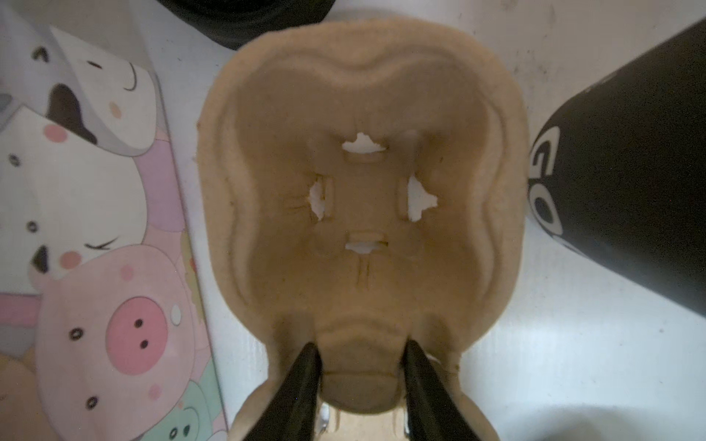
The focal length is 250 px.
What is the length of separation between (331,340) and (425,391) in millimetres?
33

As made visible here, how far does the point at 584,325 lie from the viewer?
0.401ft

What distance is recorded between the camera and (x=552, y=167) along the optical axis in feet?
0.29

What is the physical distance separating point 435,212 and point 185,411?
0.16m

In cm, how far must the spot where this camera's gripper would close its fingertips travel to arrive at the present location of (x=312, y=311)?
2.4

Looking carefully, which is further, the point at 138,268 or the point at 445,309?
the point at 138,268

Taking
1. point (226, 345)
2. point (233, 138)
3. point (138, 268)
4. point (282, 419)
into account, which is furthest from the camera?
point (226, 345)

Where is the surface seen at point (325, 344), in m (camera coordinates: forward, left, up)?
(0.086, 0.012, -0.042)

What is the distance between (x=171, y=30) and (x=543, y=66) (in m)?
0.18

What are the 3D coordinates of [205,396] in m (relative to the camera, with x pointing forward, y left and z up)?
(0.136, 0.086, -0.094)

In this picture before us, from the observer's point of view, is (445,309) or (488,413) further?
(488,413)

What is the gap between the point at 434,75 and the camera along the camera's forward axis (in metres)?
0.08

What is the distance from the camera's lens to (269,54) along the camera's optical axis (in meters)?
0.07

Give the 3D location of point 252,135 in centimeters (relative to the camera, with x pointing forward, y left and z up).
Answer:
(8.5, 3.7, 2.6)

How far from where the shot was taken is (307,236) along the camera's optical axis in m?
0.12

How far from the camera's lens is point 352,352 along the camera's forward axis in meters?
0.09

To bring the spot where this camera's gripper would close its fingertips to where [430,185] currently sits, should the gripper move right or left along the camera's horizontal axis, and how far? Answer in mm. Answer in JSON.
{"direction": "right", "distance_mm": 31}

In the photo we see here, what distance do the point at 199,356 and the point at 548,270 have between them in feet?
0.61

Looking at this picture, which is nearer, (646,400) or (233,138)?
(233,138)

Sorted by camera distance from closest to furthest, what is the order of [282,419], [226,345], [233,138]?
[282,419]
[233,138]
[226,345]

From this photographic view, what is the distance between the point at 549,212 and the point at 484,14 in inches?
3.43

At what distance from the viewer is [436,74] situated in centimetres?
7.6

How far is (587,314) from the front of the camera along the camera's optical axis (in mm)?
122

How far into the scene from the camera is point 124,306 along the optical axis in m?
0.11

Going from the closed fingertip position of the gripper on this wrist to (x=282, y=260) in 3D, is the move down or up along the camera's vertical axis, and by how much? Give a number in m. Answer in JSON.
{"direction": "up", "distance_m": 0.032}

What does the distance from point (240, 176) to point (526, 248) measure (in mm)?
129

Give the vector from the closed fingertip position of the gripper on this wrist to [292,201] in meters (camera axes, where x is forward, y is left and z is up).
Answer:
(0.012, 0.028, 0.056)
